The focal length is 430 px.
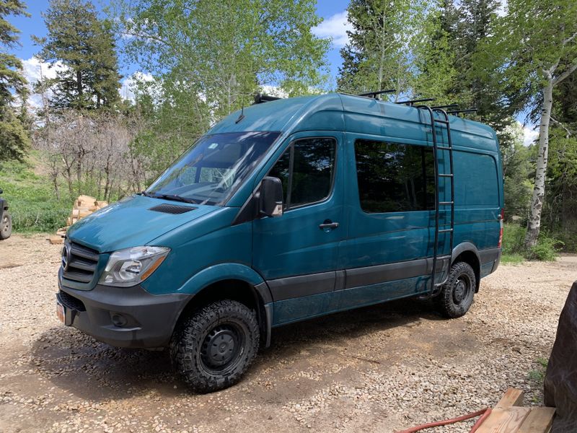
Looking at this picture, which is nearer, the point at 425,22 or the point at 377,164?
the point at 377,164

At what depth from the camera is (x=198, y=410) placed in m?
3.42

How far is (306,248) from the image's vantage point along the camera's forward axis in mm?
4168

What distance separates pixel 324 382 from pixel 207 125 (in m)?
11.7

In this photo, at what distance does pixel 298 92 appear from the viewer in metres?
14.7

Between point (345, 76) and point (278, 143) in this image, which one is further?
point (345, 76)

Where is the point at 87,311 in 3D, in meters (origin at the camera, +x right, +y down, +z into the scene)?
(-1.61, 0.76, 3.46)

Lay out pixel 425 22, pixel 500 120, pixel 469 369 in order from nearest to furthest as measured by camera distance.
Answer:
pixel 469 369 < pixel 425 22 < pixel 500 120

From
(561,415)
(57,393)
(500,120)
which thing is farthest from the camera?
(500,120)

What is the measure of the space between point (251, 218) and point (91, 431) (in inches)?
79.1

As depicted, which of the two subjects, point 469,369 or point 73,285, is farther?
point 469,369

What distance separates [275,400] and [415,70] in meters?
16.1

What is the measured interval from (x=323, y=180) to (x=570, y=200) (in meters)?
19.4

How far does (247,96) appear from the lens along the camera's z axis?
14.0 m

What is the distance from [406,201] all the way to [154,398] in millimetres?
3439

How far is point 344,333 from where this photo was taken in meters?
5.32

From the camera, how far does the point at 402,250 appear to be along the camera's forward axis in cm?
510

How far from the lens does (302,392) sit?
379 cm

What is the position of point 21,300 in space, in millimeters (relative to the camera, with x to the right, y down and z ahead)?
(-3887, 1222, 6262)

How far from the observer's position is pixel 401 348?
4.90 m

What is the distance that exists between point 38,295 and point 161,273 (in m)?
4.34

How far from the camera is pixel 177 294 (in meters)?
3.40

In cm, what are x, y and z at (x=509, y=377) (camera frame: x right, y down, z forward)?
(214, 156, 416)
